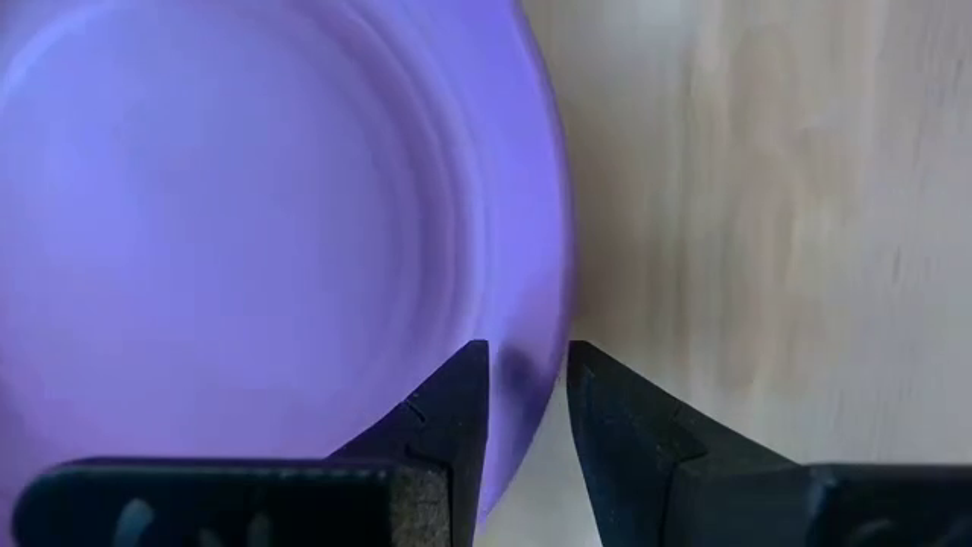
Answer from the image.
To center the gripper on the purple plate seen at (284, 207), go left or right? left
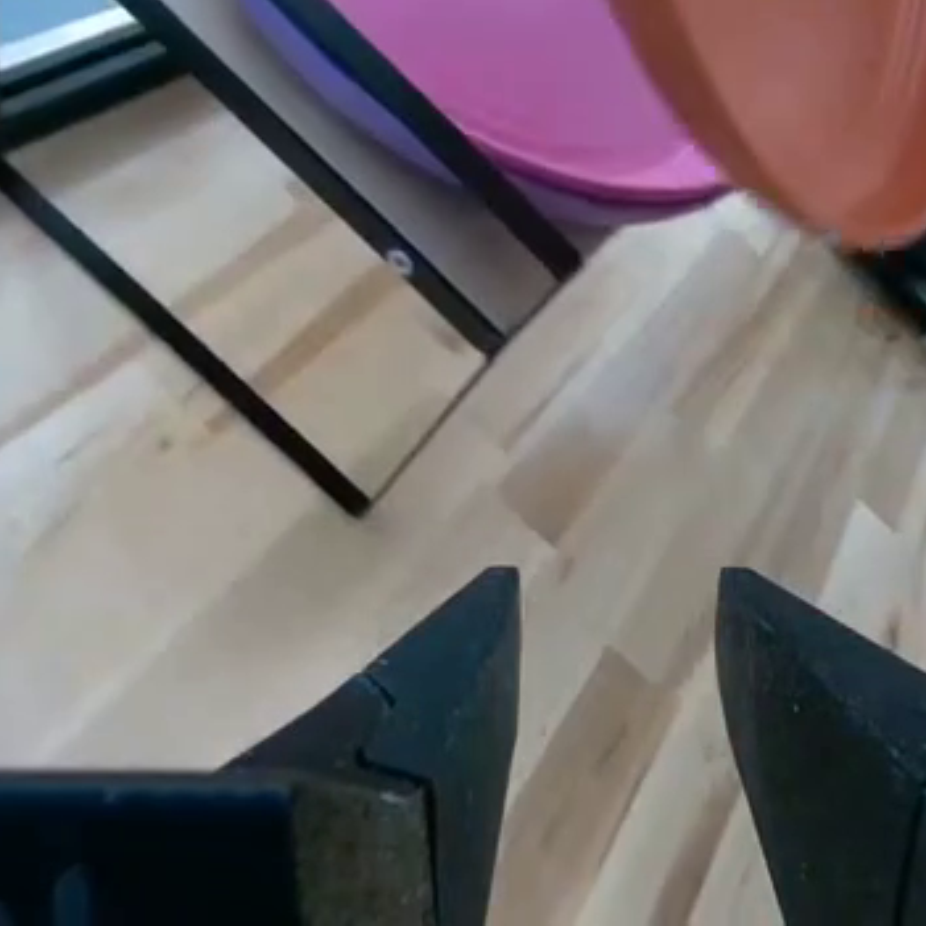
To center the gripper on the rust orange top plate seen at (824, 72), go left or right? right
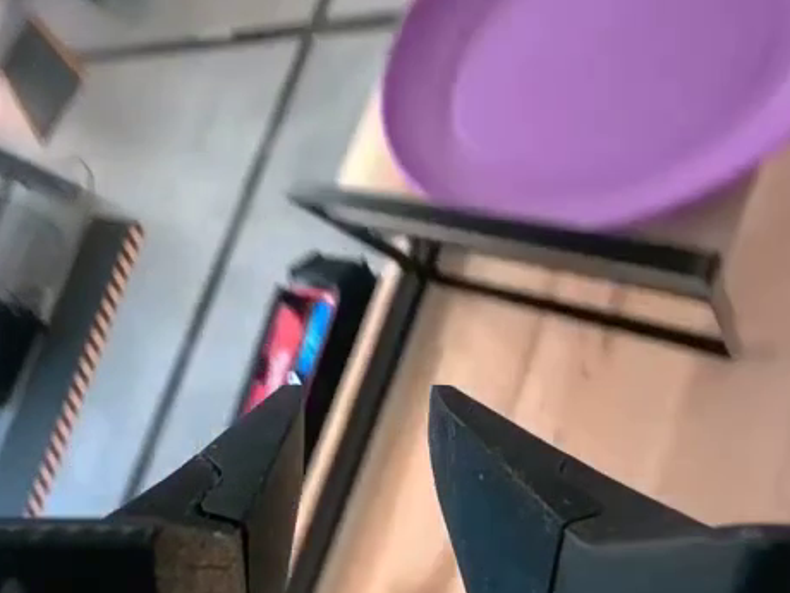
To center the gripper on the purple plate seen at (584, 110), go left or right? right
